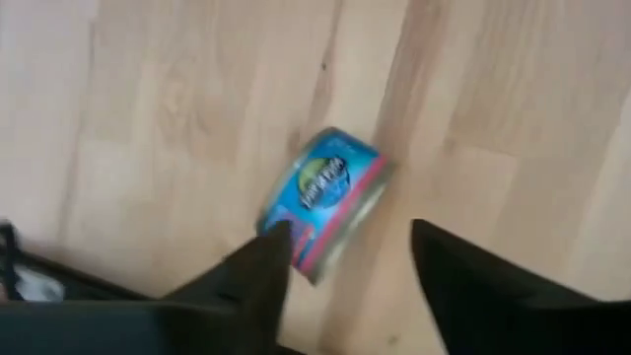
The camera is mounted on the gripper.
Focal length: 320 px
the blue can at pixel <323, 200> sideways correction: 0.7 centimetres to the left
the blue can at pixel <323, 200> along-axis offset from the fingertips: 5.2 centimetres
